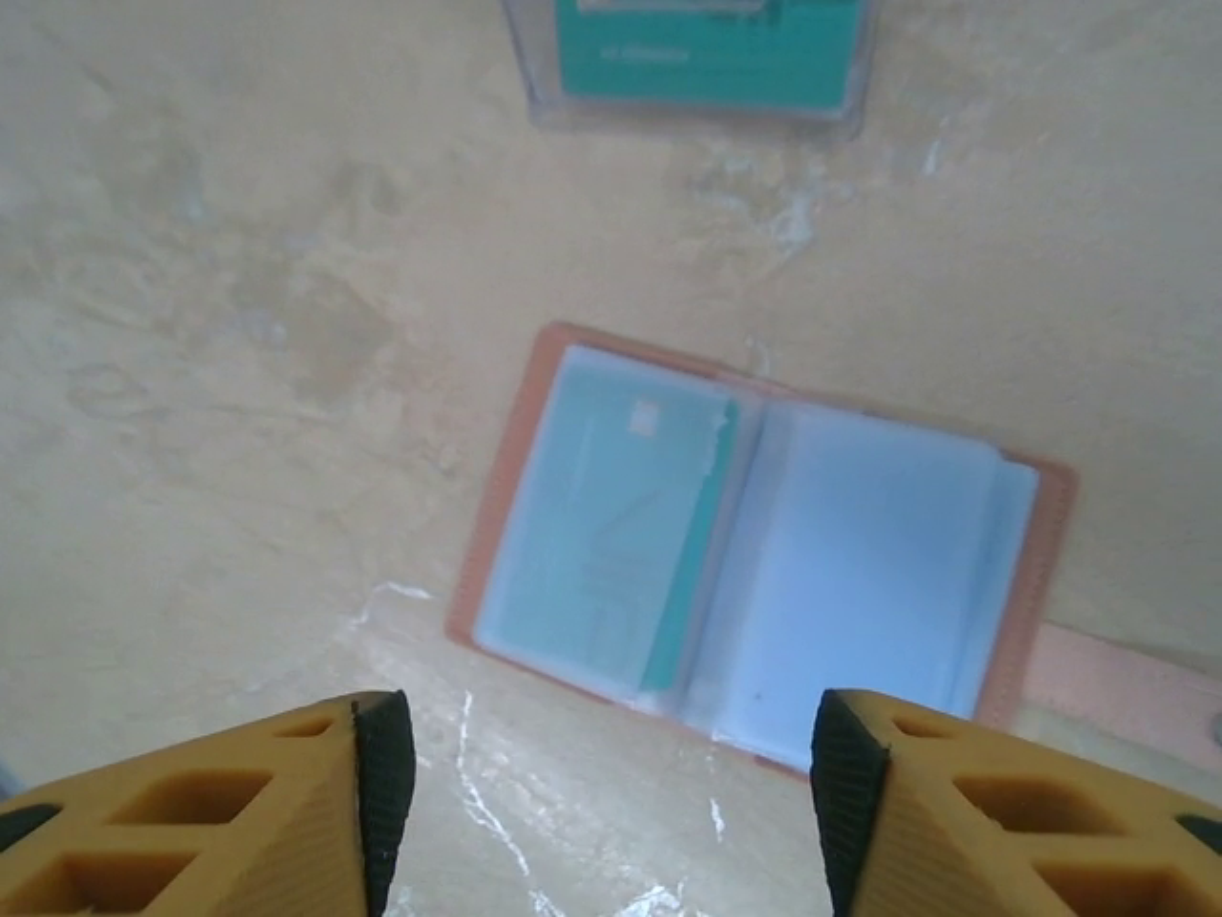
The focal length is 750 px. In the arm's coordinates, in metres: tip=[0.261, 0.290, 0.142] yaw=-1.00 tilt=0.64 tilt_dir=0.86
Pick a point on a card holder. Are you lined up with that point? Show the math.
Card holder: pixel (711, 545)
Spot straight below the gripper: (706, 635)
Error right in the picture ≈ 0.002 m
Error up in the picture ≈ 0.025 m
Picture right, in the arm's axes = (cos(yaw), sin(yaw)) = (cos(-1.00), sin(-1.00)) = (0.540, -0.841)
Picture up, in the arm's axes = (-sin(yaw), cos(yaw)) = (0.841, 0.540)
Move = error right × picture right + error up × picture up = 0.002 × (0.540, -0.841) + 0.025 × (0.841, 0.540) = (0.022, 0.012) m
Target = tip + move = (0.261, 0.290) + (0.022, 0.012) = (0.283, 0.302) m
Distance to move = √(0.022² + 0.012²) = 0.025 m
Lined up (within 0.02 m)? 0.025 ≥ 0.02, so no
